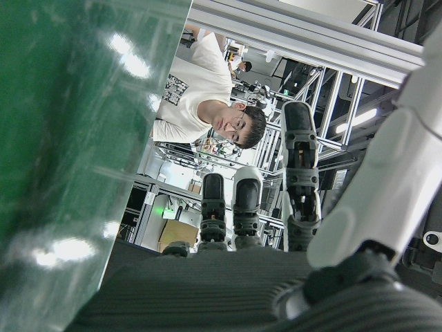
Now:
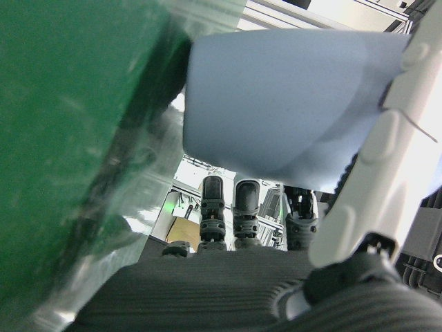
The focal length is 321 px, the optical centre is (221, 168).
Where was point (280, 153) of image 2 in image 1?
moved
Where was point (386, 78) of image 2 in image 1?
hidden
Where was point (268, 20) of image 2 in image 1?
[232, 11]
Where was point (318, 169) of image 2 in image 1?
moved
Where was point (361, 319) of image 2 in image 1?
on the gripper
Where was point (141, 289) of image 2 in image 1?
on the gripper
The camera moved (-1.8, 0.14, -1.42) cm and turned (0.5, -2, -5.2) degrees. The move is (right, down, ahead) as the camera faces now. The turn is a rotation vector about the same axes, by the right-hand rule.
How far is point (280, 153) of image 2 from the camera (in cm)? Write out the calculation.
Match in image 1: it moved, so can't triangulate
Estimated depth ≈ 15.1 cm
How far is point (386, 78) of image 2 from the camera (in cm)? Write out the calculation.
Match in image 1: hidden, so can't triangulate
Estimated depth ≈ 13.0 cm
